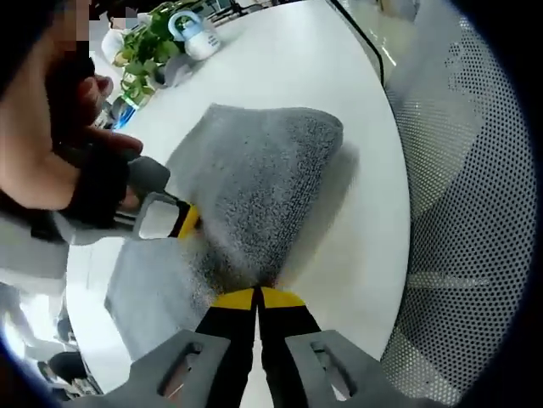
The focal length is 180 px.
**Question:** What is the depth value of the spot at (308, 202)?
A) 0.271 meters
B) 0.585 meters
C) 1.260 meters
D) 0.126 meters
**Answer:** D)

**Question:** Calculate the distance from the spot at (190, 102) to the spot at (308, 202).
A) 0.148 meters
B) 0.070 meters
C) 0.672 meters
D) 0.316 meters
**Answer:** D)

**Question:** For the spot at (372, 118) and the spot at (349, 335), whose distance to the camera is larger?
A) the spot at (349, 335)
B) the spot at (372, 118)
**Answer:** B)

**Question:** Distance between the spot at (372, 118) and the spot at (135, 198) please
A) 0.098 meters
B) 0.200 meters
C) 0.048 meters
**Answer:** B)

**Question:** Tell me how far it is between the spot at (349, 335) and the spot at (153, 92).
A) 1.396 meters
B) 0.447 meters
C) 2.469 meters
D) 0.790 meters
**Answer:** D)

